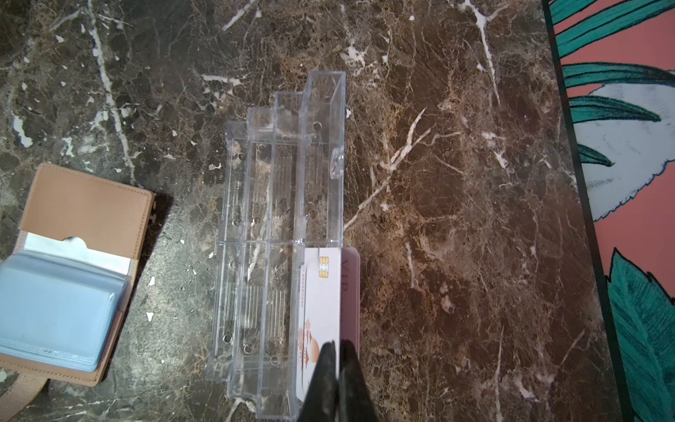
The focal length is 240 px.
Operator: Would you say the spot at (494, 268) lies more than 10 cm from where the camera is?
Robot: yes
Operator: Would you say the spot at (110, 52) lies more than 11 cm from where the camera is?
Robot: yes
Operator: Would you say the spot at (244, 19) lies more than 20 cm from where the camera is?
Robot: yes
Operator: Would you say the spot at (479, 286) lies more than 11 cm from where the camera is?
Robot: yes
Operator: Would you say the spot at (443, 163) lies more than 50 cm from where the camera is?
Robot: no
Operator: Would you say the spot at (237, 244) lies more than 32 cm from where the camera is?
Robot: no
